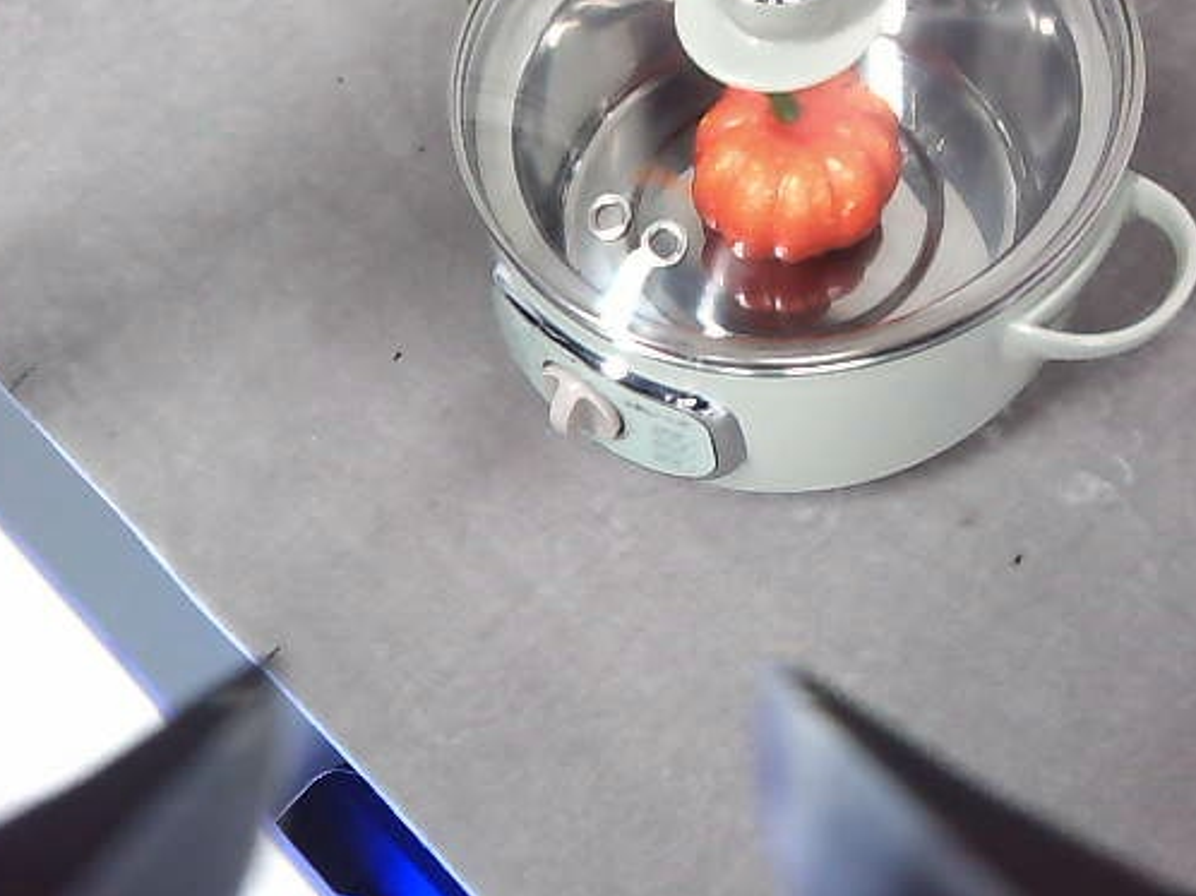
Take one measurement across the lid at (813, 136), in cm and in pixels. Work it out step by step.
True size ~ 23.5 cm
Opposite edges: (455, 136), (1132, 136)
Size in pixels = 1132 - 455 = 677 px
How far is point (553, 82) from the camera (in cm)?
46.3
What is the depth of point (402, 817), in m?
0.464
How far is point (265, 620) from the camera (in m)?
0.507
